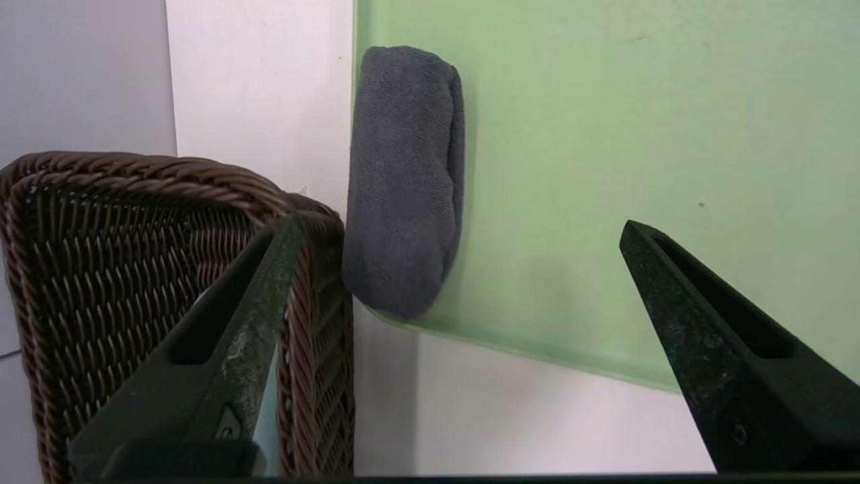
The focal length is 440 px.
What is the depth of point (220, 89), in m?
0.302
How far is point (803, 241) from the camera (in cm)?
18.0
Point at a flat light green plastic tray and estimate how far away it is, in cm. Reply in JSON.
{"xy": [638, 135], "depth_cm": 19.8}
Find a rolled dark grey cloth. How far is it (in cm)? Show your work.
Position in the image: (404, 177)
Endpoints: (397, 318), (415, 48)
Span in pixels = √((415 − 397)² + (318 − 48)²) = 271 px
True span ≈ 12.8 cm
Depth = focal length × true span ÷ span in pixels = 440 × 12.8 ÷ 271 = 20.8 cm
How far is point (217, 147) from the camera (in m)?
0.314
